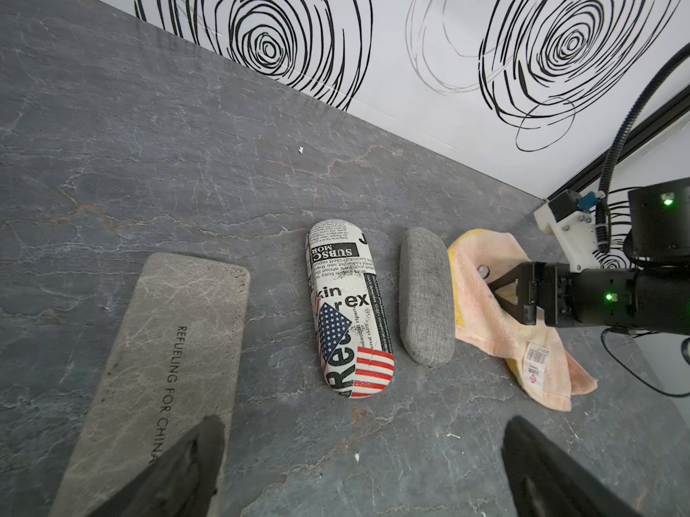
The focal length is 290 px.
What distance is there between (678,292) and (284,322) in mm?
332

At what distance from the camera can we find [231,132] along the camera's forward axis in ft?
1.132

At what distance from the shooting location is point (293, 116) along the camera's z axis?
0.415 meters

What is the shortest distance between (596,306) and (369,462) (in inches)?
10.39

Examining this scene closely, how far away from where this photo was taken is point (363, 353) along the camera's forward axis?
229 mm

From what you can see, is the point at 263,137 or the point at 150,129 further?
the point at 263,137

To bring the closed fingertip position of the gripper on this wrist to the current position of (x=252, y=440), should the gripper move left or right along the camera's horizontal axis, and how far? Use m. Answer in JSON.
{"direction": "left", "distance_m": 0.069}

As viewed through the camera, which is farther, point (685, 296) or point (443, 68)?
point (443, 68)

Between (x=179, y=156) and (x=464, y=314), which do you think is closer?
(x=179, y=156)

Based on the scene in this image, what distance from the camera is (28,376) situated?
174mm

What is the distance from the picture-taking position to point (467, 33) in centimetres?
45.3

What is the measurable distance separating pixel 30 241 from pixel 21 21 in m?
0.244

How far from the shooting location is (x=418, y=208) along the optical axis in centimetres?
43.5

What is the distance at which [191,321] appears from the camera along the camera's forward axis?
0.628ft

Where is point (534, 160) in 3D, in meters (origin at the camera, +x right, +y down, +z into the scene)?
(0.450, -0.217, 0.657)

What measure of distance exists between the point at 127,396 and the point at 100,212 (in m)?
0.147

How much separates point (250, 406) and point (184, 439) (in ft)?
0.463

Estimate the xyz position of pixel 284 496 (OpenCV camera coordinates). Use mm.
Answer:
(-39, 145, 189)

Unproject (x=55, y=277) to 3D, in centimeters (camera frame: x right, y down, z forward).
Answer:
(-18.9, 1.2, 20.3)

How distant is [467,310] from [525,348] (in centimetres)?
8.1

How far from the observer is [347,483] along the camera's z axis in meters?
0.207

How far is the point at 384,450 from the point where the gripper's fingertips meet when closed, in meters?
0.166

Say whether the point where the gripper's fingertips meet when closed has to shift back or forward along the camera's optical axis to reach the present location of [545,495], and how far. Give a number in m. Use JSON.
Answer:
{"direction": "back", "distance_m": 0.028}

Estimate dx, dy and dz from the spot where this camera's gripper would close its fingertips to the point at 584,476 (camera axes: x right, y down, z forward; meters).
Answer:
(0.047, -0.005, -0.034)

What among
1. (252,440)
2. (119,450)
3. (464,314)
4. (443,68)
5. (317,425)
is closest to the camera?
(119,450)

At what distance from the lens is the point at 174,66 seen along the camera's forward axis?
362mm

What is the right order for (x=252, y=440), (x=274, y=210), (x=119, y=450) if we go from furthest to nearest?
(x=274, y=210)
(x=252, y=440)
(x=119, y=450)
